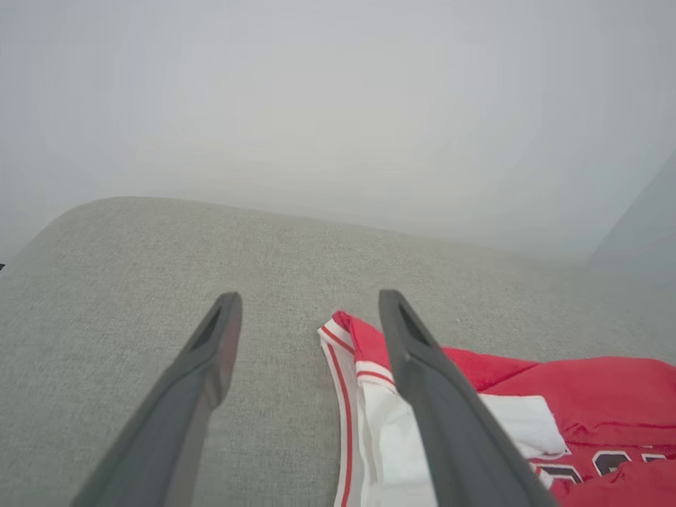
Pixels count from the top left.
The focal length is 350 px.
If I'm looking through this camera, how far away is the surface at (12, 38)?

Looks like 43.4 centimetres.

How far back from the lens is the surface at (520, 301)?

The depth is 38.4 centimetres.

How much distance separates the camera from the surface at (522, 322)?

Close to 35.8 centimetres.

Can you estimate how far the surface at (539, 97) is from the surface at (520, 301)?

Looks like 34.9 centimetres.

